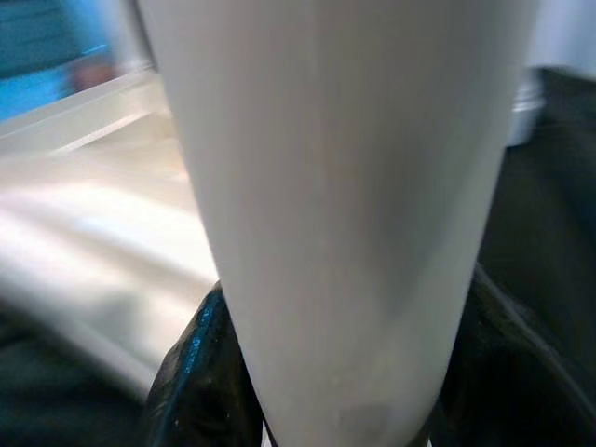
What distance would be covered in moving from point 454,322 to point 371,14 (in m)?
0.046

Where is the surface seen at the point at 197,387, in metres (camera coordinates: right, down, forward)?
(-0.015, 0.025, 0.056)

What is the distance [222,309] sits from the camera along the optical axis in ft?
0.208

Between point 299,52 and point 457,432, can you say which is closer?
point 299,52

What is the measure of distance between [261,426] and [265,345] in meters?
0.018

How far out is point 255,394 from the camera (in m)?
0.063

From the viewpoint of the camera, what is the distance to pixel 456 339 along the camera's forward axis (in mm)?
60

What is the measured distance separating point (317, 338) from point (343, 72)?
35 millimetres

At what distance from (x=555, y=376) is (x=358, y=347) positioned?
0.096 ft

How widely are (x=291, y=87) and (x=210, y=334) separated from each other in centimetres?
4.1

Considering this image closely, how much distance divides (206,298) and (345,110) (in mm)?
42

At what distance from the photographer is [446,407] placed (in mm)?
61

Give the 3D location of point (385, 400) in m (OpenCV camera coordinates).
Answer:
(0.013, 0.028, 0.057)

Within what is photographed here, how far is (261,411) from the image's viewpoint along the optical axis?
6.4 cm

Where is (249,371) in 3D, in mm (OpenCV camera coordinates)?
(-8, 25, 61)

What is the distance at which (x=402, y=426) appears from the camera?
0.197 ft

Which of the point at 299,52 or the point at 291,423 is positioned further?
the point at 291,423

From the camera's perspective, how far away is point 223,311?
0.208 feet

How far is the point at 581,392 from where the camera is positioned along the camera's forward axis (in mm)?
53

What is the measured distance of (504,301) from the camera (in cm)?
6.1
